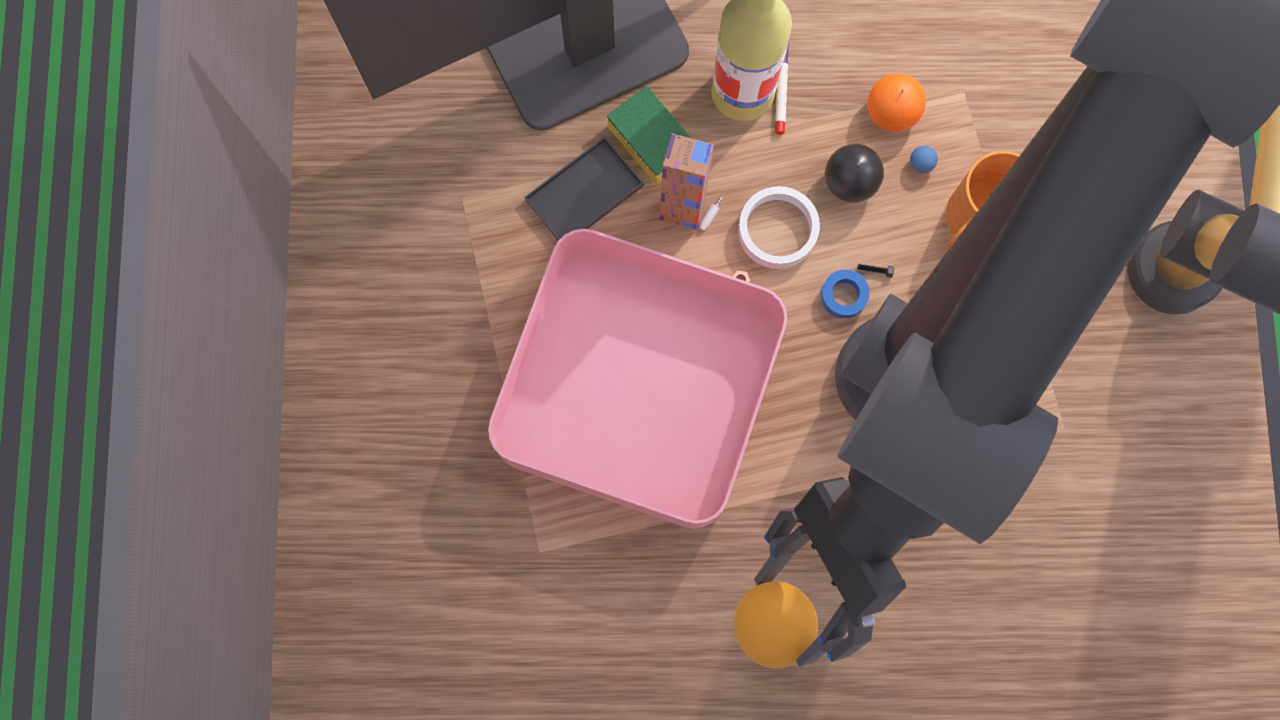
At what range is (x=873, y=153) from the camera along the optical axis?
1552 mm

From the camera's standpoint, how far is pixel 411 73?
4.921 ft

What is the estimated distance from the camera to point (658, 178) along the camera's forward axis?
5.210 ft

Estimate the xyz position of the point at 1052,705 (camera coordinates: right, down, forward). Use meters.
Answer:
(0.453, 0.379, 1.489)

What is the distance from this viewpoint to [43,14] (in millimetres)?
2459

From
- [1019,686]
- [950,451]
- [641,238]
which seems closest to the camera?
[950,451]

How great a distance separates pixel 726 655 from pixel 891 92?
0.67 meters

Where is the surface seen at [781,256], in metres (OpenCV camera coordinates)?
(0.163, -0.119, 1.563)

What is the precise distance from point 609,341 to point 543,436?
0.13 m

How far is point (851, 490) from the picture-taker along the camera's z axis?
100.9 cm

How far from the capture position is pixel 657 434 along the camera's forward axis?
1.54 metres

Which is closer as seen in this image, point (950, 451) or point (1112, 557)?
point (950, 451)

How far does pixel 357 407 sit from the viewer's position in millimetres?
1552

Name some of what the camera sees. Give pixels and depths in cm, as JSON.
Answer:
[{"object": "ball", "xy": [854, 173], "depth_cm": 153.9}, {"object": "tray", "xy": [584, 190], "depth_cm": 160.0}]

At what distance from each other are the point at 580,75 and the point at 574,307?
28.4 centimetres

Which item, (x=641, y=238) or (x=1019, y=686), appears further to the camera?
(x=641, y=238)

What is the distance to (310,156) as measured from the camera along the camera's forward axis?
5.286 feet

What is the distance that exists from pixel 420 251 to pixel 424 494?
11.22 inches
